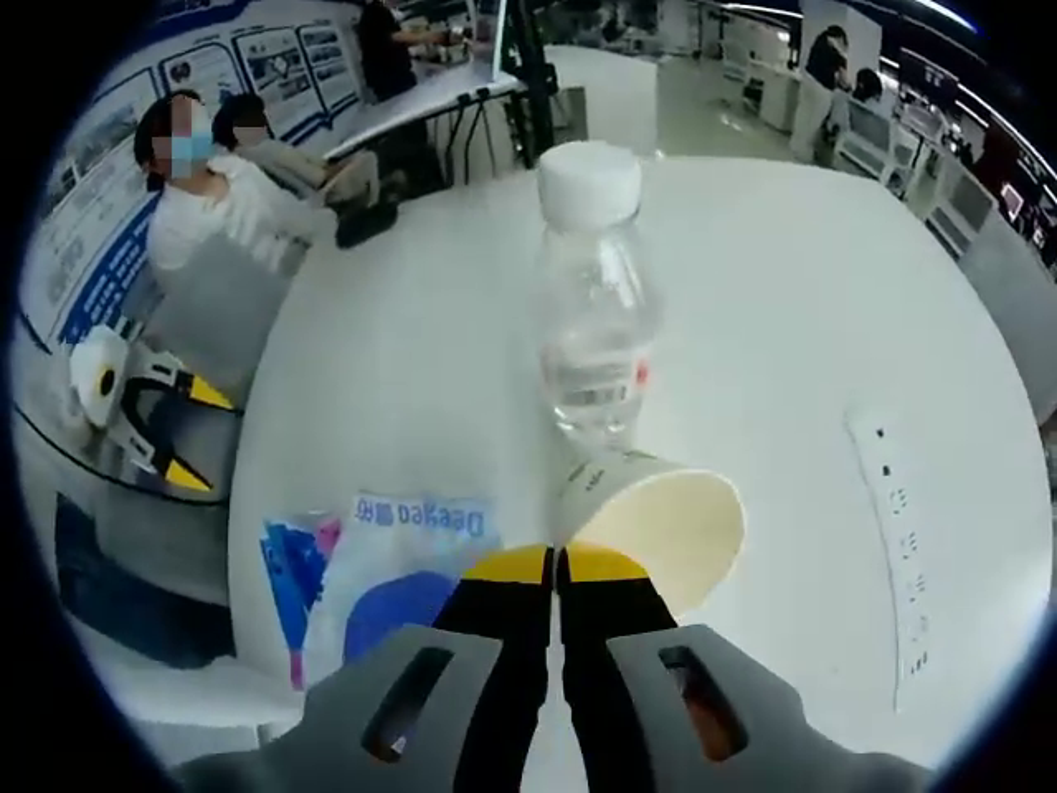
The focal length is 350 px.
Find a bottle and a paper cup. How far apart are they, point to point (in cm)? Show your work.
Bottle: at (600, 306), depth ≈ 11.7 cm
Paper cup: at (669, 516), depth ≈ 10.2 cm
Gap in the image plane ≈ 7.2 cm
Depth gap = 11.7 − 10.2 = 1.5 cm
Straight-line distance = √(gap in the image plane² + depth gap²) = √(7.2² + 1.5²) = 7.4 cm
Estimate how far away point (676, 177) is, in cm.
39.8
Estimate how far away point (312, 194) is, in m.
0.97
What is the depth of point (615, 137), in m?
1.53
